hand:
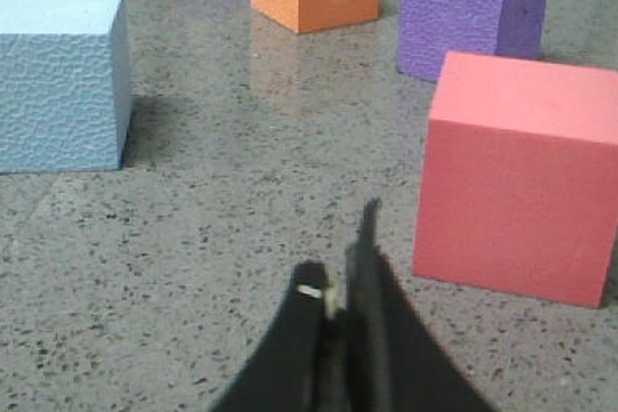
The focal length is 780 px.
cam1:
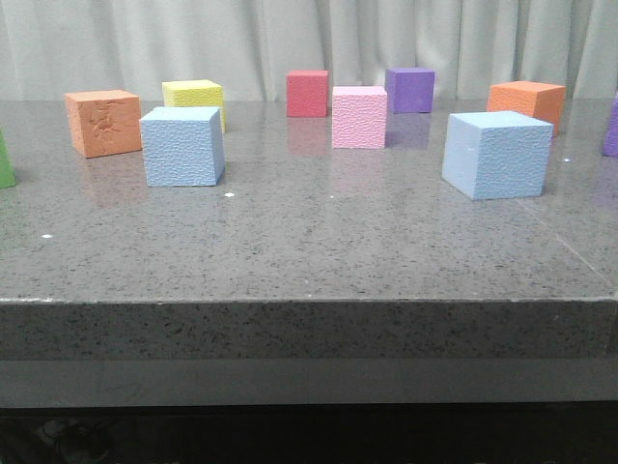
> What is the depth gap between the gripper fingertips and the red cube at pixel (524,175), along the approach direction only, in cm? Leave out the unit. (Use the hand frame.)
12.0
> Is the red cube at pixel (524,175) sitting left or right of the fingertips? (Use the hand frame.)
right
